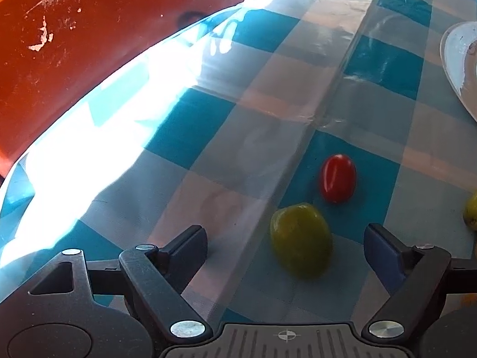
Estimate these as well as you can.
Q: the spot where the red tomato at pixel [338, 178] is: what camera-relative move (left/right, up/down, forward/back) gets the green fruit at pixel [300, 240] there? [mm] Positive means left and down and forward.
A: (-20, -25, 28)
Q: Is the green fruit at pixel [300, 240] too wide for a 10 millimetres grip? Yes or no?
A: yes
Q: Based on the image, is the red tomato at pixel [338, 178] more than 42 millimetres across? Yes or no?
A: no
